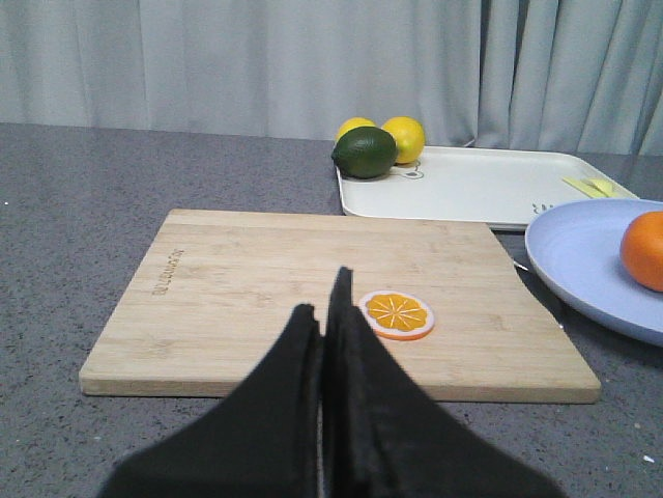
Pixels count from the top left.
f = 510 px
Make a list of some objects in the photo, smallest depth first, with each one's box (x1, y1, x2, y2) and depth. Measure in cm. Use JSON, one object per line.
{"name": "orange slice", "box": [358, 290, 434, 340], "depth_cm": 37.9}
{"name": "wooden cutting board", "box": [80, 210, 600, 403], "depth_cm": 39.7}
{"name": "light blue plate", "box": [525, 198, 663, 347], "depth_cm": 51.6}
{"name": "green avocado", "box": [332, 126, 398, 179], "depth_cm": 64.5}
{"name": "white tray", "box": [337, 146, 637, 230], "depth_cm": 68.4}
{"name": "yellow plastic utensil", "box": [584, 177, 616, 197], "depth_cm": 69.1}
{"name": "yellow lemon", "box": [381, 116, 426, 164], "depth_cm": 70.7}
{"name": "yellow lemon", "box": [335, 116, 375, 141], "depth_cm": 73.7}

